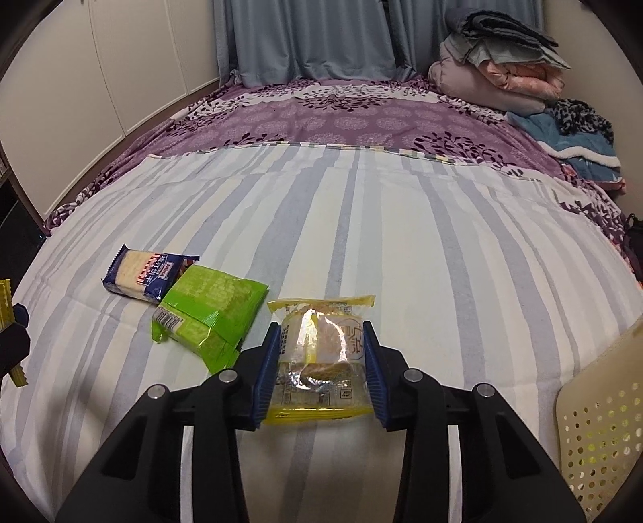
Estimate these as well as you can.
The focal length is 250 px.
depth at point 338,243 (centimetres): 21.0
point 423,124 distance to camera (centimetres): 59.5
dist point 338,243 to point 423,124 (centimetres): 62.0
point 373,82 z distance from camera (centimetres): 94.2
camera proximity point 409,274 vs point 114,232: point 409,274
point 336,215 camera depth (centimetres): 23.8
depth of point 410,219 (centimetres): 22.9
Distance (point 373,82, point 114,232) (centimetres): 121.1
